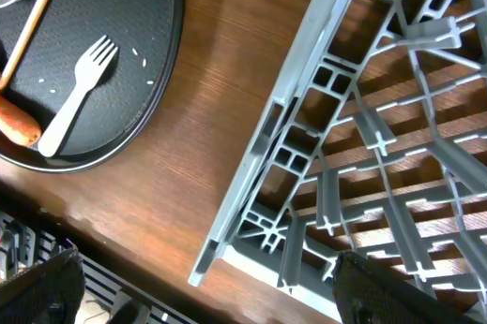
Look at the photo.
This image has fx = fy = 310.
### Say someone nudges the carrot straight toward the middle of the picture. Would it slide left or right?
right

### Would someone who claims the shallow black tray @ [133, 14] lies left of the image centre be mistaken?
no

### Between the carrot and the image centre, which has the smaller pixel x-coordinate, the centre or the object?
the object

